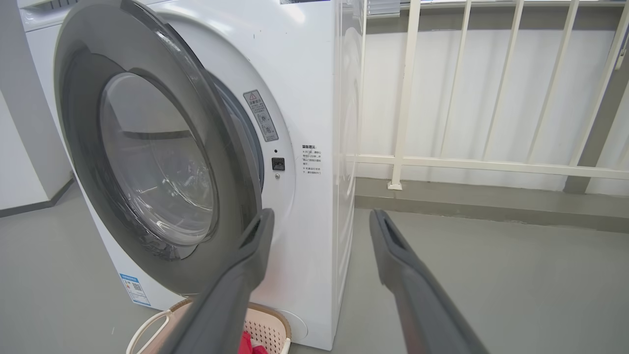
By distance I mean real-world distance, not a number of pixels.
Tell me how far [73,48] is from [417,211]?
1.307m

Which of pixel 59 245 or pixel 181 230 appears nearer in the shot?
pixel 181 230

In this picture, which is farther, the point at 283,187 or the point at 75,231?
the point at 75,231

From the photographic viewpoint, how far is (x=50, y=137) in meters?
1.481

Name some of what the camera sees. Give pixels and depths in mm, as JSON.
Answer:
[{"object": "latch socket", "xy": [278, 163], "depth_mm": 423}]

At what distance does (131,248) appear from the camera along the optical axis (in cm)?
53.4

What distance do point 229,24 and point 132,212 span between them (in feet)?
1.422

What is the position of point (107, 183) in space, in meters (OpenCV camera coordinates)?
(-0.441, -0.029, 0.506)

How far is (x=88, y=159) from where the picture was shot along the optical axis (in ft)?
1.593

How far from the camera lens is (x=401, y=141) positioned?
1.223m

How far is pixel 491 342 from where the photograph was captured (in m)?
0.590

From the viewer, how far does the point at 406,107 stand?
1.139 m

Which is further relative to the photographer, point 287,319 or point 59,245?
point 59,245

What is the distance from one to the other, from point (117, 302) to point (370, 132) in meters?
1.296

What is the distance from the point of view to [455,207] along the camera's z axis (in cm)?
117.7

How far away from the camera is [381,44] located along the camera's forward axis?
1.148 meters

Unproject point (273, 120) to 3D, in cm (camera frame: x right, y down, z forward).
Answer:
(-6.6, -12.5, 39.5)

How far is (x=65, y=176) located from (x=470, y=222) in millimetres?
2492
